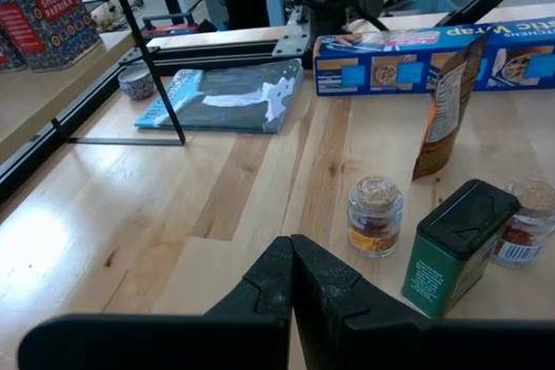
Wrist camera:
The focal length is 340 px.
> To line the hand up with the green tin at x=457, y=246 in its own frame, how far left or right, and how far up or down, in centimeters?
To line the gripper up with the green tin at x=457, y=246 in its own frame, it should move 9.8cm to the right and 3.4cm down.
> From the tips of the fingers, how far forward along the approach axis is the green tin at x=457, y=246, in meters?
Roughly 0.064m ahead of the tips.
